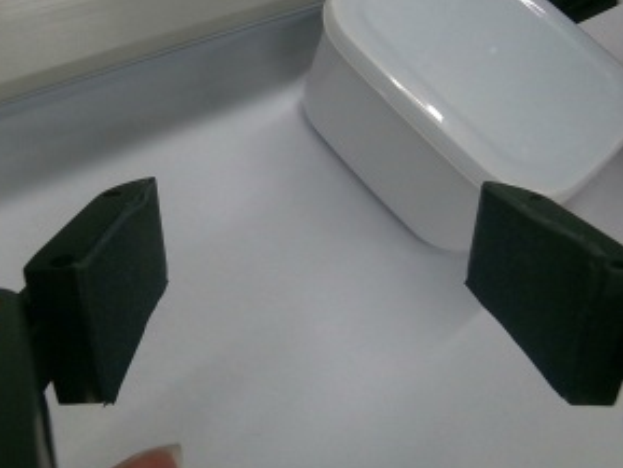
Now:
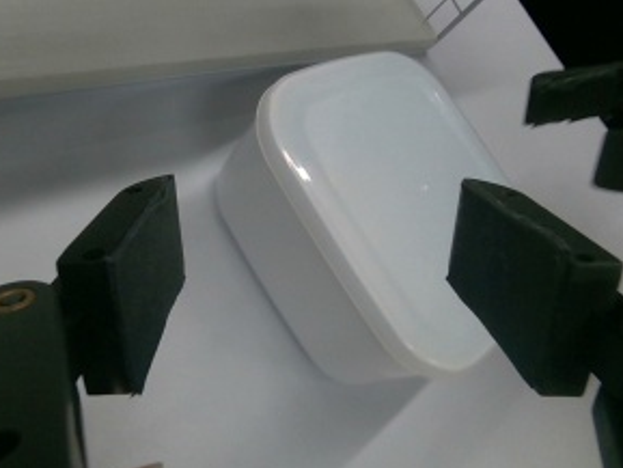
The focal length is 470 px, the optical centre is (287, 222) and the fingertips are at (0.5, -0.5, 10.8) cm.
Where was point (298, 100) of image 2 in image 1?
out of view
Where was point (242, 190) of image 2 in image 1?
[328, 93]
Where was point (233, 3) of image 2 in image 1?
out of view
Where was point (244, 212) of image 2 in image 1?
[332, 115]
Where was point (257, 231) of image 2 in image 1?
[347, 129]
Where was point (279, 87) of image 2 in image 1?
out of view
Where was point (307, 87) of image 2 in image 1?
out of view
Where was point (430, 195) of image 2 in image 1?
[501, 56]
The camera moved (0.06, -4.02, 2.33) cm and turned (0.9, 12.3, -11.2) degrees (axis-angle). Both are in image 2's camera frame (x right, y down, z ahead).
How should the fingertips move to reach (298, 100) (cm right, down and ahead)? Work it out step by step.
Same point in image 1: out of view, so can't triangulate
Depth: about 16.9 cm
Right of the camera = (x - centre x) * depth / focal length = (298 - 287) * 16.9 / 470 = 0.4 cm
Down from the camera = (y - centre y) * depth / focal length = (100 - 222) * 16.9 / 470 = -4.4 cm
From the fingertips = (right, down, depth) - fingertips = (0.4, -4.4, 16.9) - (0.5, -0.5, 10.8) = (-0.1, -3.9, 6.1) cm
If I closed now, would that point be between the fingertips? no
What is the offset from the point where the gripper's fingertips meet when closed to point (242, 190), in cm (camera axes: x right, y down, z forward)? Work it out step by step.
Same point in image 1: (328, 93)
Lens distortion: small
Without the rotation = (328, 93) rotated by (-0.9, -12.3, 11.2) degrees = (251, 102)
Shift in y = 102 - 190 = -88 px
Pixels from centre = 102 - 222 = -120 px
Depth = (focal length * move down - pixels from centre * move ahead) / shift = (470 * (-4.02) - (-120) * 2.33) / (-88) = (-1889.4 - (-279.6)) / (-88) = -1609.8 / (-88) = 18.3 cm
Right of the camera = (x - centre x) * depth / focal length = (242 - 287) * 18.3 / 470 = -1.8 cm
Down from the camera = (y - centre y) * depth / focal length = (190 - 222) * 18.3 / 470 = -1.2 cm
From the fingertips = (right, down, depth) - fingertips = (-1.8, -1.2, 18.3) - (0.5, -0.5, 10.8) = (-2.3, -0.7, 7.5) cm
If I closed now, would that point be between the fingertips? no
